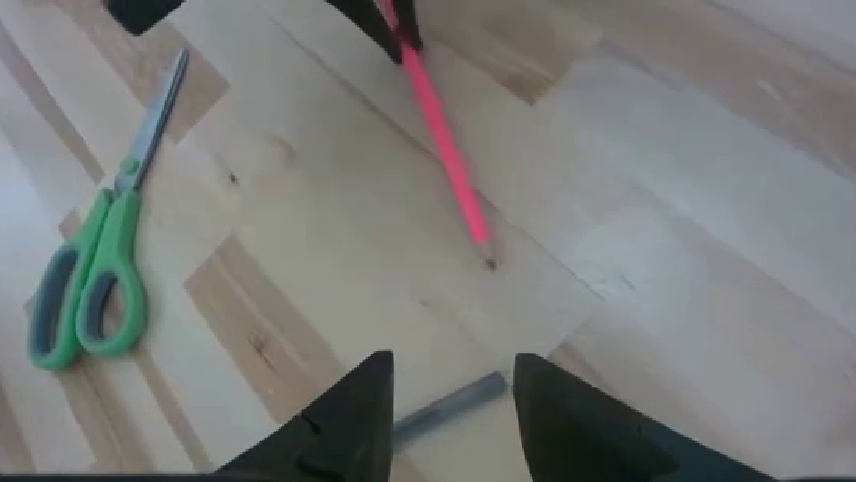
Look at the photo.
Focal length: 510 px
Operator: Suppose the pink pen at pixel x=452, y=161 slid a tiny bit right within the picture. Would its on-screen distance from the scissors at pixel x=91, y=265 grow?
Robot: yes
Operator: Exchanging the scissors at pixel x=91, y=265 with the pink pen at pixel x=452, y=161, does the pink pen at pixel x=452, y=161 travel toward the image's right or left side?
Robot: left
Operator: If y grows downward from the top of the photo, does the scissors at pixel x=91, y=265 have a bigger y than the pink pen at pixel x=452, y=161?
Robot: yes
